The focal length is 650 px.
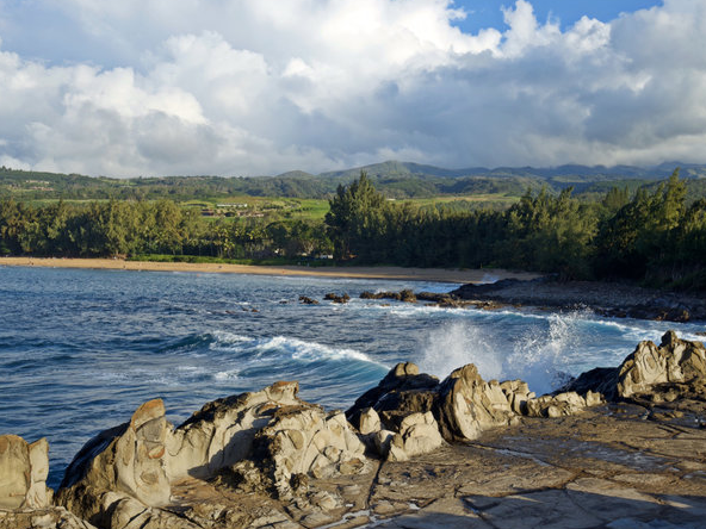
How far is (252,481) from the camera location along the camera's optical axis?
908 centimetres

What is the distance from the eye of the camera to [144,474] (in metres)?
8.56

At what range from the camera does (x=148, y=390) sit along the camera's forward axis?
62.6ft

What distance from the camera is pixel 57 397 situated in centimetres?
1818

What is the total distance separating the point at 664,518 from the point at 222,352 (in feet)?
69.8

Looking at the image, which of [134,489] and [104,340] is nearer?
[134,489]

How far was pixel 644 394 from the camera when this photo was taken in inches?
593

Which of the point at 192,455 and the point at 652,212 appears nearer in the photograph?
the point at 192,455

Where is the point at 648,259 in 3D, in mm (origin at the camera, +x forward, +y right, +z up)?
(55846, 25239, 448)

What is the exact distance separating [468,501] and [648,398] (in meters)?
8.10

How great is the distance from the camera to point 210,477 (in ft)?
31.5

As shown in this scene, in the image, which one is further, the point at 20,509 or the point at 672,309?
the point at 672,309

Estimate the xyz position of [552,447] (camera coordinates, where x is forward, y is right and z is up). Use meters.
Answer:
(11.17, 3.42, -3.14)

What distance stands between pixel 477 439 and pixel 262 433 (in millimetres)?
4157

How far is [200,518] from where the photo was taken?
7.97 metres

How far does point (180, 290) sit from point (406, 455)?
2219 inches

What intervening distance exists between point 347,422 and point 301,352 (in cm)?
1573

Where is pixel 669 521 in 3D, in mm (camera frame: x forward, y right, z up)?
(7701, 3725, -3028)

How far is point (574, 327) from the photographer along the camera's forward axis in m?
33.6

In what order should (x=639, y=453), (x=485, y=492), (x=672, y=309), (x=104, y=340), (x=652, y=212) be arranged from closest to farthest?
(x=485, y=492) → (x=639, y=453) → (x=104, y=340) → (x=672, y=309) → (x=652, y=212)

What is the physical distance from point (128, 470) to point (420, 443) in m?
4.73

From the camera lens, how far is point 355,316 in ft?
136

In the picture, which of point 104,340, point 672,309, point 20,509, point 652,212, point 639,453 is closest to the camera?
point 20,509
